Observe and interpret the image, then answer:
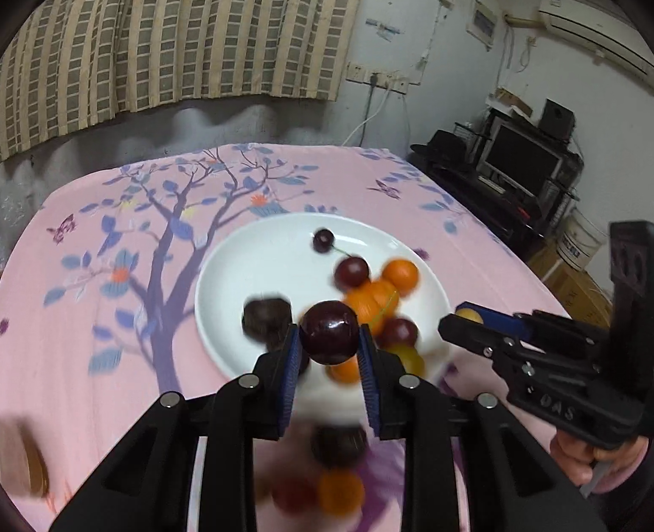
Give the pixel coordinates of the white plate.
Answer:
[263, 260]

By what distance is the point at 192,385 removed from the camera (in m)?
0.179

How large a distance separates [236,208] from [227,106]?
0.694 m

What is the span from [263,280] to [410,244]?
0.226 meters

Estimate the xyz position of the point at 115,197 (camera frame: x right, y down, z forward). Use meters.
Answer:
(-0.365, -0.119, 0.329)

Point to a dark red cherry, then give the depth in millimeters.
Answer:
(329,333), 107 millimeters

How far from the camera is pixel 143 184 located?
36.9cm

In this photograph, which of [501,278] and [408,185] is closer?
[501,278]

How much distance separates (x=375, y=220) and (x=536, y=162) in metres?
1.245

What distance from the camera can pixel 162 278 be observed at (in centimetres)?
24.9

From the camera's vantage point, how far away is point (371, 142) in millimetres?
1133

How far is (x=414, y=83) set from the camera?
3.297 feet

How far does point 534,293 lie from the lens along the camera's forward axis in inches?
13.43

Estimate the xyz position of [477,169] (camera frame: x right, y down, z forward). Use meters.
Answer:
(0.921, -0.592, 1.336)

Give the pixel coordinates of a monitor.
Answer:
(522,158)

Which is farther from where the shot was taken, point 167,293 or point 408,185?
point 408,185

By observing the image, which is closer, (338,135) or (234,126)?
(234,126)

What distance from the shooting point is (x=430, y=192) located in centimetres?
51.7

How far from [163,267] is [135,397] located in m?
0.152

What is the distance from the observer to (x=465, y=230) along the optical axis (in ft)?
1.408
